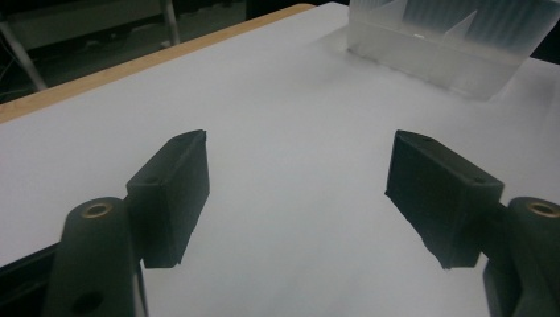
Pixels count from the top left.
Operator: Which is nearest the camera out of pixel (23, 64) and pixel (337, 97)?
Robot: Pixel (337, 97) is nearer.
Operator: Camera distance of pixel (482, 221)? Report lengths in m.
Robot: Pixel (482, 221) sits about 0.075 metres away.
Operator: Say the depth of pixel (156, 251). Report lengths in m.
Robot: Pixel (156, 251) sits about 0.076 metres away.
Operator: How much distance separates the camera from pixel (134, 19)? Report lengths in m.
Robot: Pixel (134, 19) sits about 1.526 metres away.
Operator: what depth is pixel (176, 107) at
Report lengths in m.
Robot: Looks like 0.322 metres.
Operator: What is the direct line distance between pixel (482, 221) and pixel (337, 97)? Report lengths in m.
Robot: Roughly 0.292 metres.
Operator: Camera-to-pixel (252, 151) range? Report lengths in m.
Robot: Approximately 0.277 metres.
